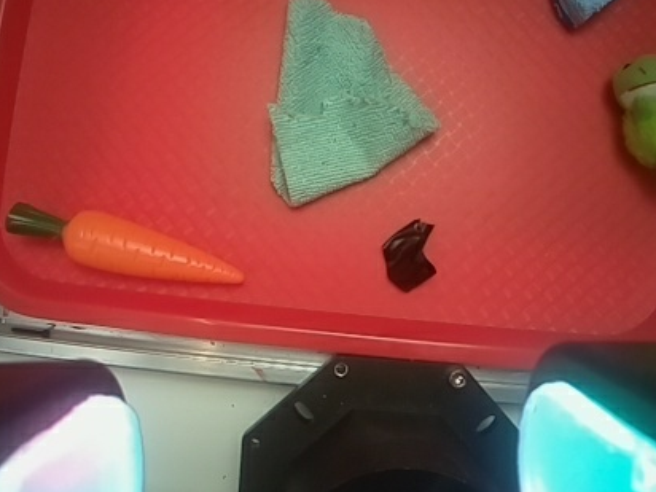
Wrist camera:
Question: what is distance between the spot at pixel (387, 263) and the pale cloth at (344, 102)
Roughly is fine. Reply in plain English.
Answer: Best guess: 92 mm.

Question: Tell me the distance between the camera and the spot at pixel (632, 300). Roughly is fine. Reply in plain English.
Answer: It's about 295 mm away.

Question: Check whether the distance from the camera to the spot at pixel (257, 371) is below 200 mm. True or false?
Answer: false

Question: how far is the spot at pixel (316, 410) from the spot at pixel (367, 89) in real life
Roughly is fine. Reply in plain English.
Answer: ~172 mm

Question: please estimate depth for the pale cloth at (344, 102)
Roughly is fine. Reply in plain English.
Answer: Roughly 288 mm from the viewpoint.

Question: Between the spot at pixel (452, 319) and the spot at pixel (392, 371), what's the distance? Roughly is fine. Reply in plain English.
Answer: Approximately 45 mm.

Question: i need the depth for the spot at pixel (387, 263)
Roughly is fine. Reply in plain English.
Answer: The depth is 292 mm.

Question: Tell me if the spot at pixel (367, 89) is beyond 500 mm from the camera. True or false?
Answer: false

